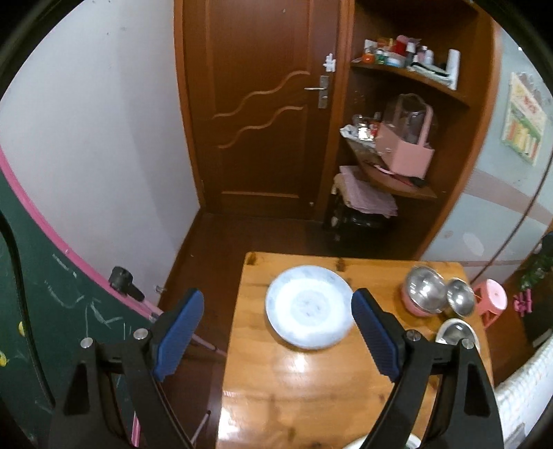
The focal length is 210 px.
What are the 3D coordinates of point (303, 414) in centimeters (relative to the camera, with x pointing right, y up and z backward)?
(4.9, -31.0, -26.4)

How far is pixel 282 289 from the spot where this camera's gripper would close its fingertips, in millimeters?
306

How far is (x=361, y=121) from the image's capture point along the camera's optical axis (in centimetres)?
88.5

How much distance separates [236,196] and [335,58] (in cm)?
110.0

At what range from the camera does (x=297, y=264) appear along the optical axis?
0.49 metres

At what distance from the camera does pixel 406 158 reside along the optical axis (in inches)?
25.94

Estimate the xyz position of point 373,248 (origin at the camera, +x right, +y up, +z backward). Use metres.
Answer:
(0.552, -0.080, -1.103)

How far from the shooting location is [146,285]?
2.949 feet

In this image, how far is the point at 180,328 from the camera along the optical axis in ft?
0.26

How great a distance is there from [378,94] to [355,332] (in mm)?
1114

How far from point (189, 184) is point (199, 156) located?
0.652 ft

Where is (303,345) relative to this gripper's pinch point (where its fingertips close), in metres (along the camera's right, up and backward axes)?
(0.052, -0.162, -0.208)

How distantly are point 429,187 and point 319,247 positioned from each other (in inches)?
32.85

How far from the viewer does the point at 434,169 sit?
631mm

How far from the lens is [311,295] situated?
1.409 ft

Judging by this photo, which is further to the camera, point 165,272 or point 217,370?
point 165,272

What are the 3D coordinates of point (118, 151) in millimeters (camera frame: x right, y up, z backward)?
(-591, 312, -597)

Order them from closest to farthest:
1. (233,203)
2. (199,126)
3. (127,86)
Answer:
1. (127,86)
2. (199,126)
3. (233,203)

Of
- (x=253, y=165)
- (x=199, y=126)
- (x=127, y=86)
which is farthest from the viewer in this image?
(x=253, y=165)

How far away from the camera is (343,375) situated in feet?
1.03

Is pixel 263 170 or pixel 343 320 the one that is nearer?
pixel 343 320

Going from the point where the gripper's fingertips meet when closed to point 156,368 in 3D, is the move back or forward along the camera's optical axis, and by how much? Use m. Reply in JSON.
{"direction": "back", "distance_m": 0.076}

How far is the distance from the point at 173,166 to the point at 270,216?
0.79 m

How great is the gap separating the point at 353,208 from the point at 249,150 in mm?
698

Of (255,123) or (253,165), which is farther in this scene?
(253,165)

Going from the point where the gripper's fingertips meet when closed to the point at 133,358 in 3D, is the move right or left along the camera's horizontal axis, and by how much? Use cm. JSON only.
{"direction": "left", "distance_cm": 5.1}

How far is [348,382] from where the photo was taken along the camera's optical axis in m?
0.30
